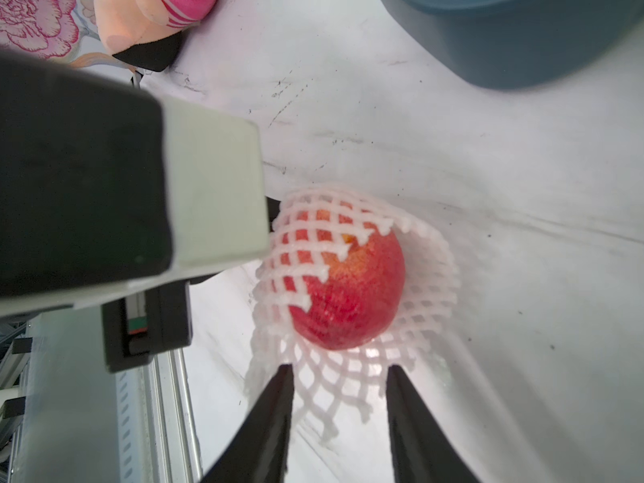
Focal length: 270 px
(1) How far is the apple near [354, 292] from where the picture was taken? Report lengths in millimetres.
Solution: Roughly 97 mm.
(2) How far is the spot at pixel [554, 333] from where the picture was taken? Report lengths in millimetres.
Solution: Roughly 103 mm.
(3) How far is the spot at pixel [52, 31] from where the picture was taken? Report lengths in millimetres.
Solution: Roughly 464 mm.
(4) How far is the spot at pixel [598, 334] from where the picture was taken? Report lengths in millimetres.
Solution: Roughly 95 mm.
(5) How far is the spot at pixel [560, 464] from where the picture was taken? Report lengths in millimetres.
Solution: Roughly 97 mm.
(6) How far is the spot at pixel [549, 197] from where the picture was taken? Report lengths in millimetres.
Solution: Roughly 109 mm.
